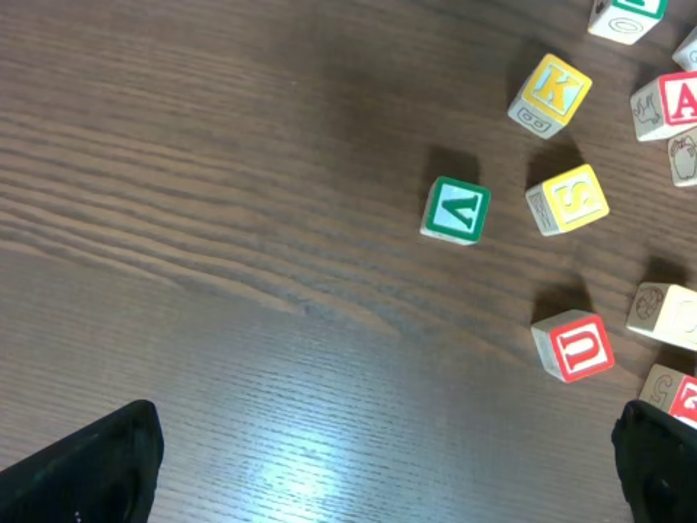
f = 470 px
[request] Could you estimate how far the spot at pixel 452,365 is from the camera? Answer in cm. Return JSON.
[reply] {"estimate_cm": 28.2}
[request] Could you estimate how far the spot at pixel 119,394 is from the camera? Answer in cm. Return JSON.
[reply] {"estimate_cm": 29.5}
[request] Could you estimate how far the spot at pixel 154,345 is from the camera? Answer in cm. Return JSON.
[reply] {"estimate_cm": 29.4}
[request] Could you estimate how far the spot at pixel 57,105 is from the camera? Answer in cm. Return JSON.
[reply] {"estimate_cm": 30.0}
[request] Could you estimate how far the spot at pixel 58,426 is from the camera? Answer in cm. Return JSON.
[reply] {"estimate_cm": 29.7}
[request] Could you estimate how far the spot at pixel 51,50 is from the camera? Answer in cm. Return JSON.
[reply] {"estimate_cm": 30.1}
